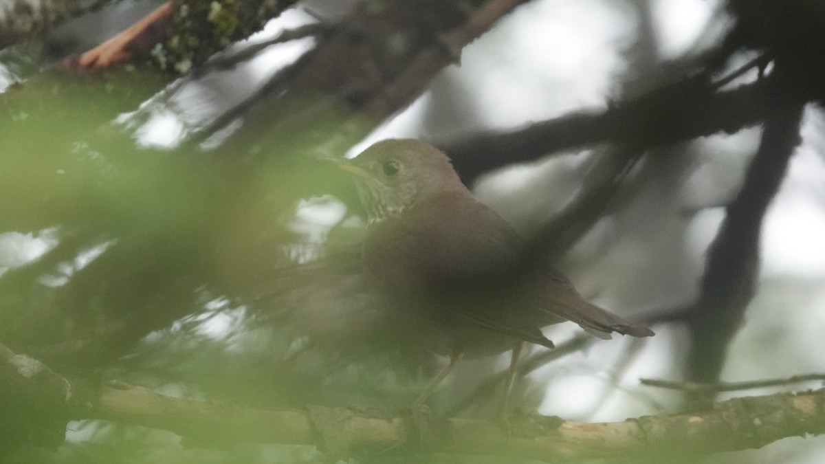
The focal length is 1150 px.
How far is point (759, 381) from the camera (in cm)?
56.5
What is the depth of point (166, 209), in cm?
42.1
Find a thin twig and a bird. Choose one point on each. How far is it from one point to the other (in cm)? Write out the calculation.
Thin twig: pixel (259, 47), depth ≈ 63.1 cm
Bird: pixel (458, 262), depth ≈ 49.1 cm
Offset across the image ≈ 15.4 cm
Depth offset = 63.1 − 49.1 = 14.0 cm
Distance = √(offset across the image² + depth offset²) = √(15.4² + 14.0²) = 20.8 cm
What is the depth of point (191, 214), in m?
0.42
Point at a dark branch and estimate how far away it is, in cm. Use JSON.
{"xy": [742, 235], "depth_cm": 50.7}
